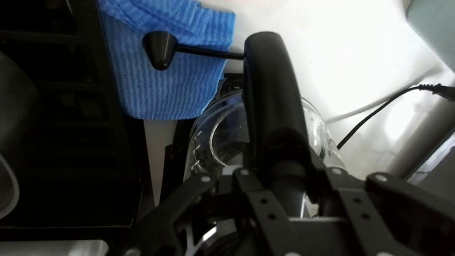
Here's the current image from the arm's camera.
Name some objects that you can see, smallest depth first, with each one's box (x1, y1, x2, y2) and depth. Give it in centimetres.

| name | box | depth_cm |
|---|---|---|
| black knob with rod | [142, 31, 244, 70] | 24.5 |
| blue cloth | [99, 0, 235, 119] | 28.9 |
| black dish rack | [0, 0, 154, 245] | 35.3 |

